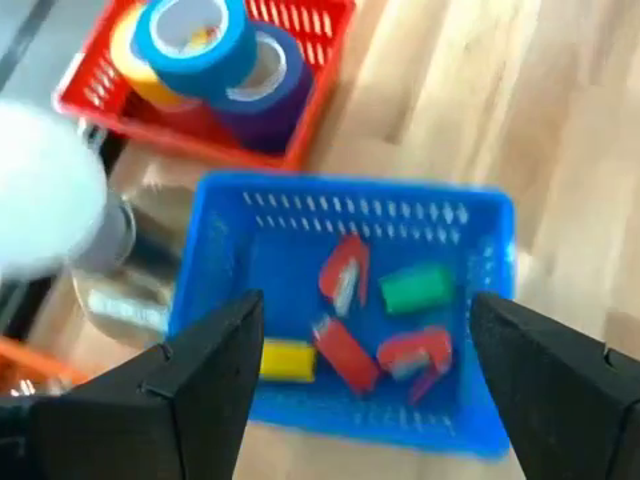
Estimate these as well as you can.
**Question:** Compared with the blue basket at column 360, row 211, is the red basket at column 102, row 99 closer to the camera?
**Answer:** No.

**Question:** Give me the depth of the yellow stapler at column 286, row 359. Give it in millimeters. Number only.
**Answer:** 223

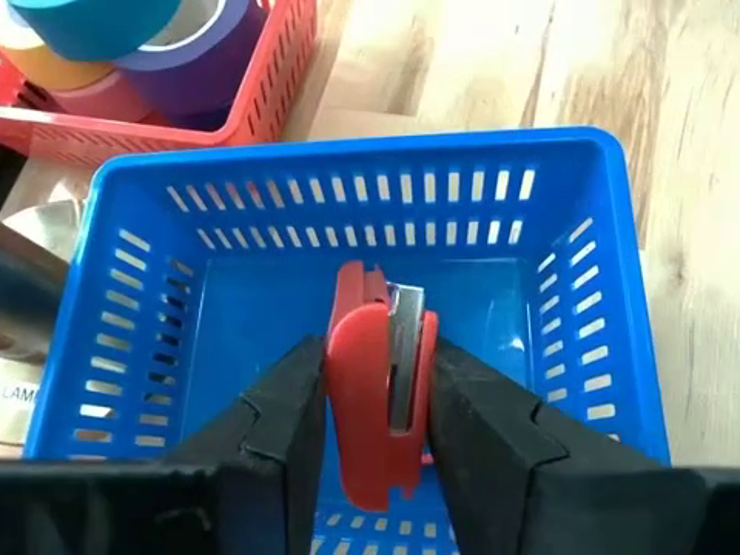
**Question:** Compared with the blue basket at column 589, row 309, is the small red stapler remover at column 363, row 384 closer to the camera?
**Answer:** Yes.

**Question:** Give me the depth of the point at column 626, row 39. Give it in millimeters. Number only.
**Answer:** 211

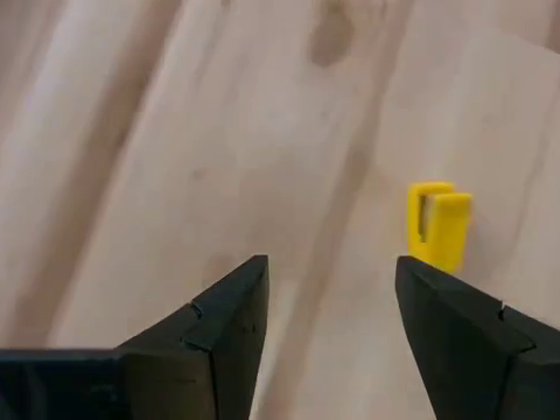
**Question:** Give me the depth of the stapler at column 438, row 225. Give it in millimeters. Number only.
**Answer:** 145

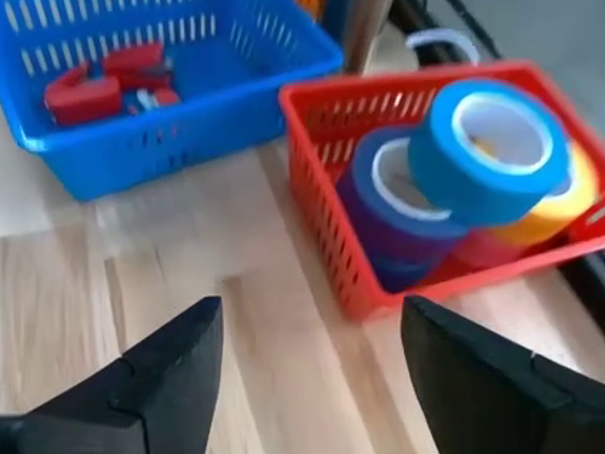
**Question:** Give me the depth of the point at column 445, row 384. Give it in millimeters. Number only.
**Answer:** 86

